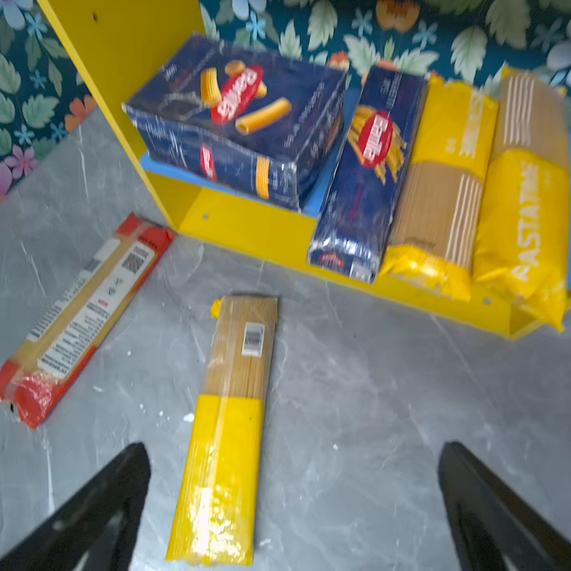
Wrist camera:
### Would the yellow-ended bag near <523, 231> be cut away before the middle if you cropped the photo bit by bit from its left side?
no

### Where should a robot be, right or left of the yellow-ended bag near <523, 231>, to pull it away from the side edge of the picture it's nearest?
left

